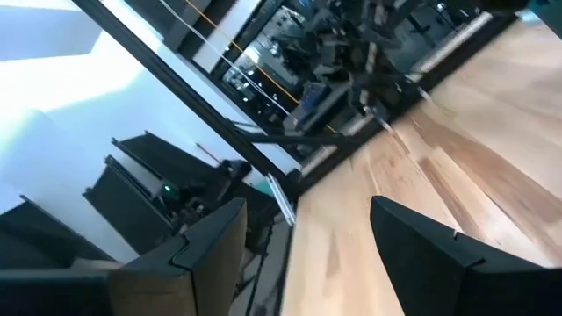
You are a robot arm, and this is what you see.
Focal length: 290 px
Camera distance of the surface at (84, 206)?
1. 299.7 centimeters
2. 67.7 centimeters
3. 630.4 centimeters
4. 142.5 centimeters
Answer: 1. 299.7 centimeters
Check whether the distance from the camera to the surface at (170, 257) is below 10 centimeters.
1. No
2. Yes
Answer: 2. Yes
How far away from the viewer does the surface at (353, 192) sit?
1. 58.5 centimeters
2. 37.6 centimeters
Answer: 1. 58.5 centimeters
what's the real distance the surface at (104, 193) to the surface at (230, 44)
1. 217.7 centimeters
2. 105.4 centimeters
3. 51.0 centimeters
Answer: 1. 217.7 centimeters
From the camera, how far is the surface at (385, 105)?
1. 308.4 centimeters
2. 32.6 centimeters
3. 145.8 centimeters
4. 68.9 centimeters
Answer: 4. 68.9 centimeters
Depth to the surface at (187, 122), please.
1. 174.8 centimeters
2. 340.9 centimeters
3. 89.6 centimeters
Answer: 2. 340.9 centimeters
